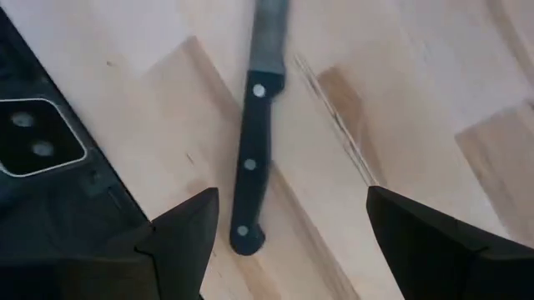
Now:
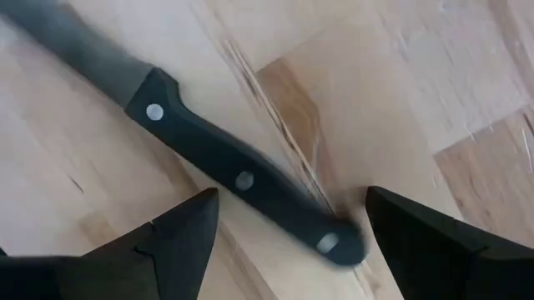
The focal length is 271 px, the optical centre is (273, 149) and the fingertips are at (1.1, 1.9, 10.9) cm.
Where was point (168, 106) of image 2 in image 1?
[270, 92]
